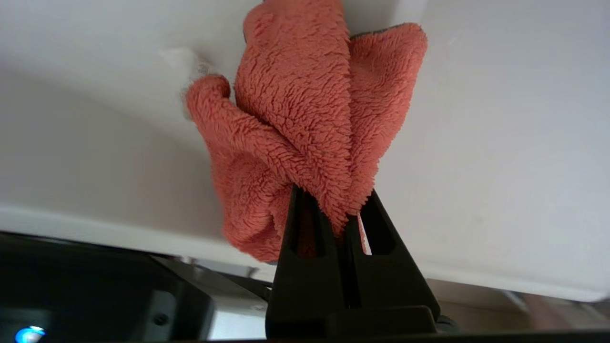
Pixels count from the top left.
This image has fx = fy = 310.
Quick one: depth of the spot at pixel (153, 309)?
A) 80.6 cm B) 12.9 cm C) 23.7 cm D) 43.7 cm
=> C)
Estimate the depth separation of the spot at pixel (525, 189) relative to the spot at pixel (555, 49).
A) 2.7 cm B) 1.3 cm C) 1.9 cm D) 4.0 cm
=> D)
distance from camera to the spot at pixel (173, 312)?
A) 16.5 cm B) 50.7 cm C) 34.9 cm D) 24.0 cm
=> D)
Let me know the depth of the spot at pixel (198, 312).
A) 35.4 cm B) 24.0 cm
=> B)
